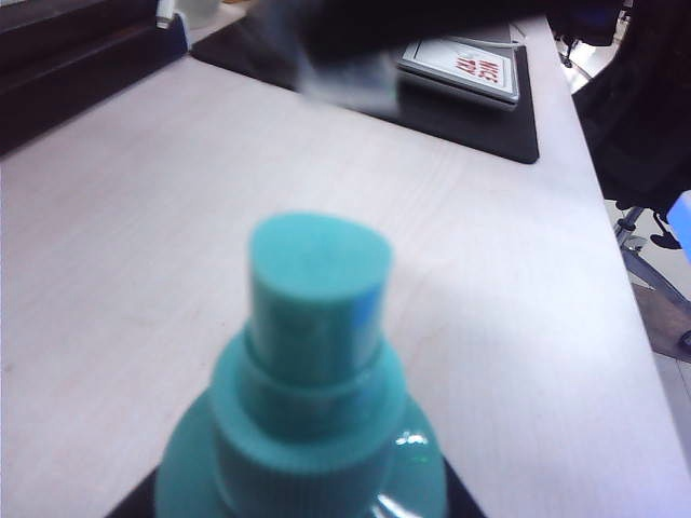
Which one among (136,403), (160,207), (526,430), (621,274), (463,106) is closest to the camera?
(136,403)

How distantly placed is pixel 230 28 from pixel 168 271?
0.275m

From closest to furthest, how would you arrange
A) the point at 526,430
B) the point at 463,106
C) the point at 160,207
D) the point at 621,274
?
1. the point at 526,430
2. the point at 160,207
3. the point at 621,274
4. the point at 463,106

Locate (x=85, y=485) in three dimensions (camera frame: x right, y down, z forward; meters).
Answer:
(-0.072, 0.061, 0.132)

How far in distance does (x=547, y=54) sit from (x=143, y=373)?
564mm

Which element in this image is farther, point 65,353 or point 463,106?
point 463,106

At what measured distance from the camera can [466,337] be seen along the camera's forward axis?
0.674 feet

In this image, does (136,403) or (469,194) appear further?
(469,194)

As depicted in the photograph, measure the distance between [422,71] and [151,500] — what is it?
35.4 centimetres

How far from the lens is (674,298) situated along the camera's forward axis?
1365 mm

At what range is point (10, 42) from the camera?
22.6 cm

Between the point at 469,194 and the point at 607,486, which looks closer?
the point at 607,486

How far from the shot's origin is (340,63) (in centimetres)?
9.8

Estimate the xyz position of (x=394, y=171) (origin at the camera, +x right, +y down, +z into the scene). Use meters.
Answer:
(0.024, -0.054, 0.294)

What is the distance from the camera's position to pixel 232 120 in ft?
0.970

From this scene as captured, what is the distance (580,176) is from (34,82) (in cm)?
33.3

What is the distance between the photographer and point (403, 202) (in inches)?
10.69

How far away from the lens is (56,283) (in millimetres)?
179

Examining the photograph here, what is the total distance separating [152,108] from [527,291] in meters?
0.230

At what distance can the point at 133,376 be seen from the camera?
0.159 m

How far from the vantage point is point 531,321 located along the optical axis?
222 millimetres

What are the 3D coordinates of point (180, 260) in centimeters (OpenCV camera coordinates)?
(-7.1, 0.0, 20.1)

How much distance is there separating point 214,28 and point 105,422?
1.127 ft
